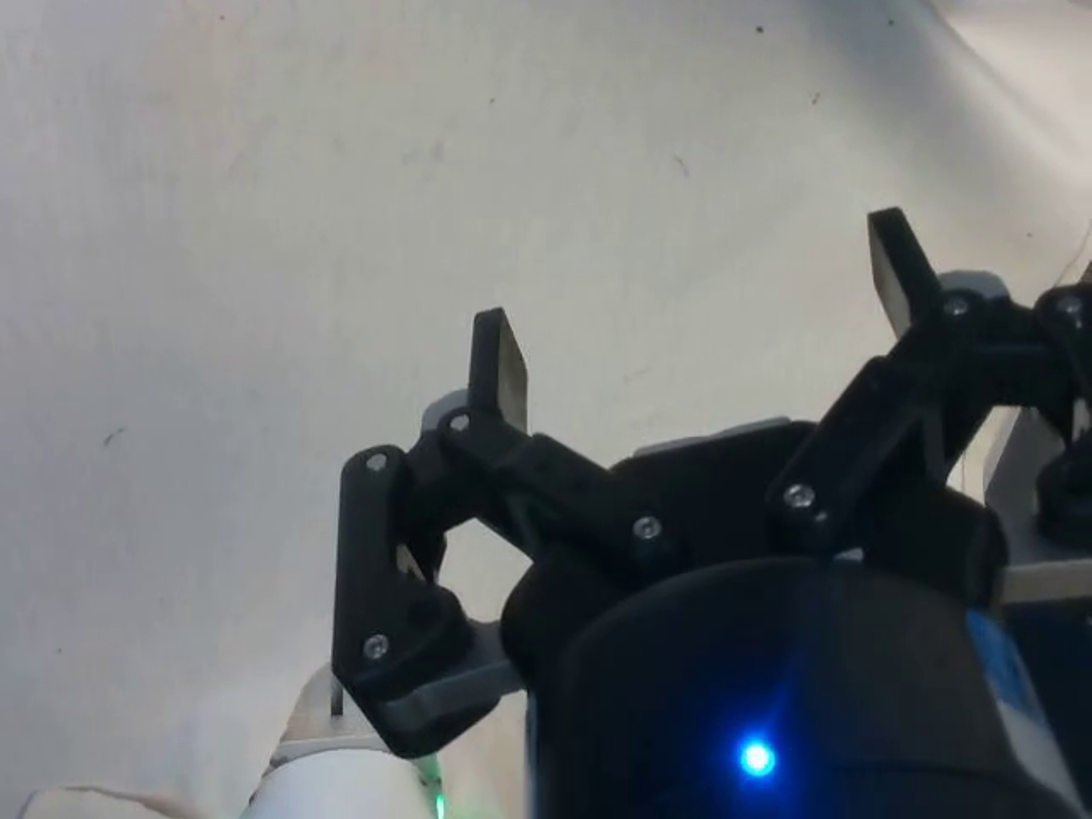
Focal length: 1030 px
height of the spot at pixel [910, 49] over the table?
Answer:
Around 1.7 centimetres.
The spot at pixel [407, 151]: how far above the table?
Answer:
Around 0.0 centimetres.
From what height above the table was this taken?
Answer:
Around 50.7 centimetres.
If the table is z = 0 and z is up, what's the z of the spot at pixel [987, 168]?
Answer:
Around 1.5 centimetres.
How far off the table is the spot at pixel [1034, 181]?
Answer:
Around 1.7 centimetres.
